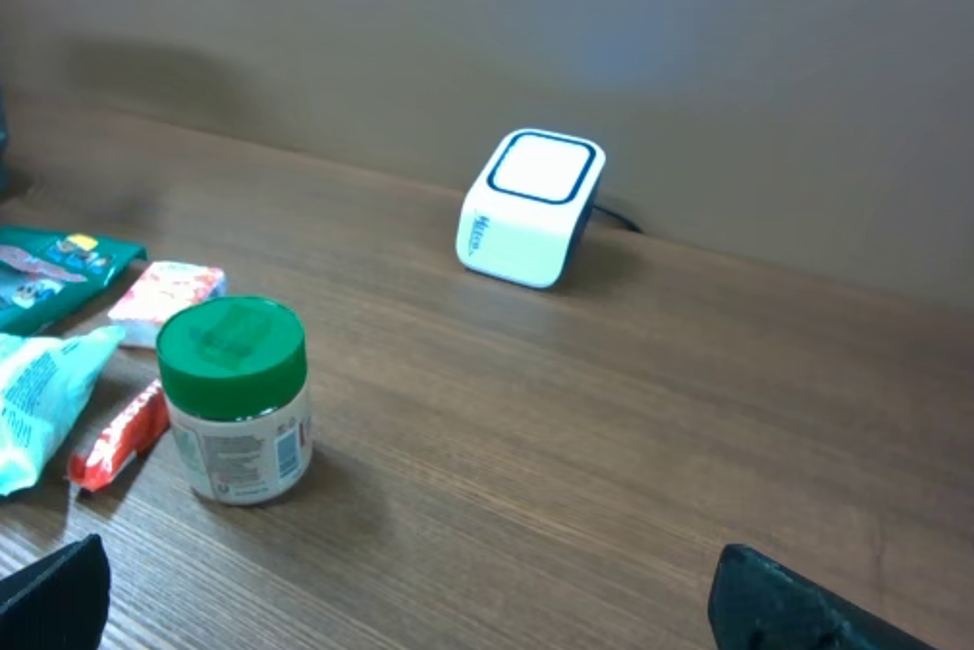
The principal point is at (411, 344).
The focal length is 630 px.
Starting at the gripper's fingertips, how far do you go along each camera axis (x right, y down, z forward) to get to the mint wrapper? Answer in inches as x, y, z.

(-10.7, -3.1, 13.1)

